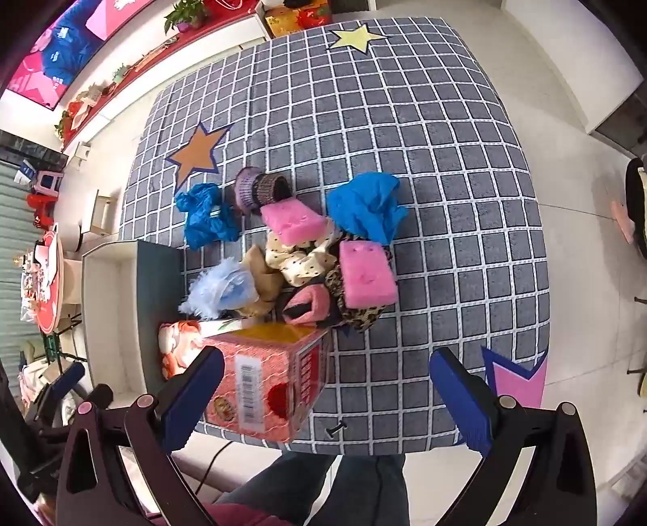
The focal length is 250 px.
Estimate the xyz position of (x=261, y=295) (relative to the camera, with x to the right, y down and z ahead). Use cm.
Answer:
(-7.4, 2.2, 27.8)

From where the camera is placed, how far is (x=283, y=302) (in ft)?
1.008

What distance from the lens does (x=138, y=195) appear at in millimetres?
375

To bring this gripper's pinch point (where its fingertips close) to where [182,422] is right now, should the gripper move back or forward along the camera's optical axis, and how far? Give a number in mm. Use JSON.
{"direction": "back", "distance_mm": 63}

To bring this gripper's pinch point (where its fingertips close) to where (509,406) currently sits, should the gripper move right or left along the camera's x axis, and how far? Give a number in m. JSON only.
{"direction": "right", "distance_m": 0.059}

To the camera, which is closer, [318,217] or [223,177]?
[318,217]

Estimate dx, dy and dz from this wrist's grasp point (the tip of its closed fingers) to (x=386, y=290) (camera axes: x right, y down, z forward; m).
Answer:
(0.050, -0.025, 0.076)

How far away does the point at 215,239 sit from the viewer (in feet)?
1.060

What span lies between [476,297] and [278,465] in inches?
20.44

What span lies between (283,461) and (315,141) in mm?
638

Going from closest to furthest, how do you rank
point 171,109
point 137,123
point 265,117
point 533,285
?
point 533,285 < point 265,117 < point 171,109 < point 137,123

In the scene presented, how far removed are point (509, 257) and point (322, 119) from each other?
32.0 centimetres

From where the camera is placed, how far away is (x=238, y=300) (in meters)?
0.242

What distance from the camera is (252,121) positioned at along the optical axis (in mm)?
340

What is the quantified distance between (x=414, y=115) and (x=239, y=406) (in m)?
0.401

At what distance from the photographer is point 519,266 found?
0.248 meters

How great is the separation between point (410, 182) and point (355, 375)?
250 millimetres

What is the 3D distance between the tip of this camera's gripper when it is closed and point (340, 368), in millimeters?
181

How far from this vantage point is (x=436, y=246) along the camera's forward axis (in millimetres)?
279

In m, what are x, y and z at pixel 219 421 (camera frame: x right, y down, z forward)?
(-0.084, 0.114, 0.160)

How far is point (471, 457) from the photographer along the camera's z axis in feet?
2.389

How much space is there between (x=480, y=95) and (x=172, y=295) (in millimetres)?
585

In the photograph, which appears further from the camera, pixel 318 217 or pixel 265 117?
pixel 265 117

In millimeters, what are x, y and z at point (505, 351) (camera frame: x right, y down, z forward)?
(228, 94, 246)

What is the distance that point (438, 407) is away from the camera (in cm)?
26.0

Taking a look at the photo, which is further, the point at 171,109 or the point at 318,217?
the point at 171,109

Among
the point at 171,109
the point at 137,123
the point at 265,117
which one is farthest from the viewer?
the point at 137,123
